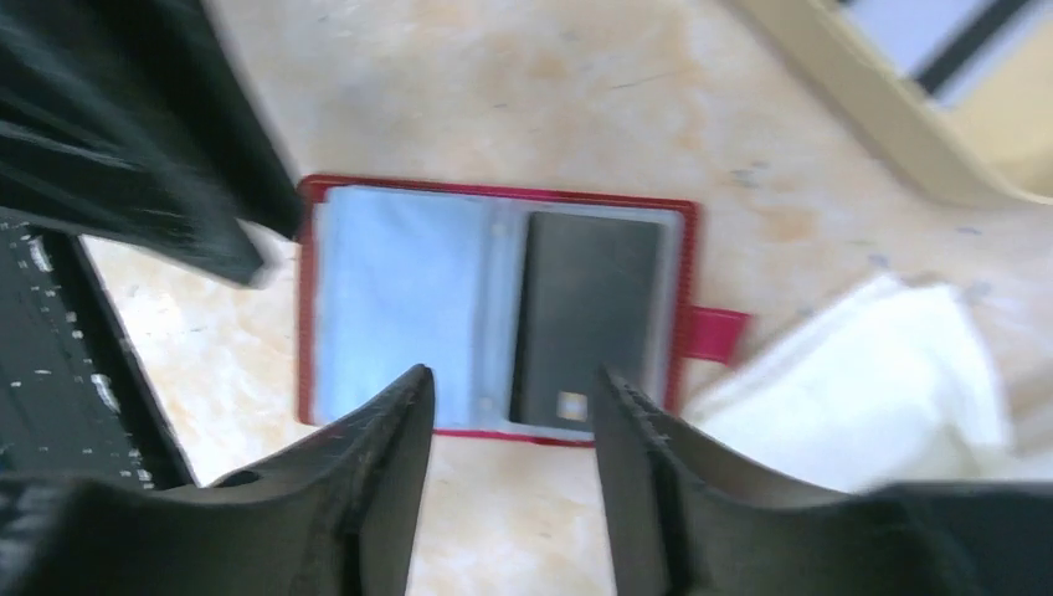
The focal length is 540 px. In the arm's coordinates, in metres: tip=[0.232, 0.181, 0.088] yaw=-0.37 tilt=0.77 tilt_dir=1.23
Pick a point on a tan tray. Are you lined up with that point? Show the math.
Tan tray: pixel (970, 152)
Where the gripper would land if lowered straight down: (520, 336)
Offset right in the image ≈ 0.138 m
Offset up in the image ≈ 0.065 m
Image right, in the arm's axes = (cos(yaw), sin(yaw)) = (cos(-0.37), sin(-0.37)) = (0.932, -0.362)
Image up, in the arm's axes = (-sin(yaw), cos(yaw)) = (0.362, 0.932)
Move = offset right · image right + offset up · image up = 0.138 · (0.932, -0.362) + 0.065 · (0.362, 0.932) = (0.152, 0.011) m
Target = tip + move = (0.232, 0.181) + (0.152, 0.011) = (0.384, 0.192) m
Length of the move = √(0.152² + 0.011²) = 0.152 m
Lined up (within 0.02 m)? 0.152 ≥ 0.02, so no
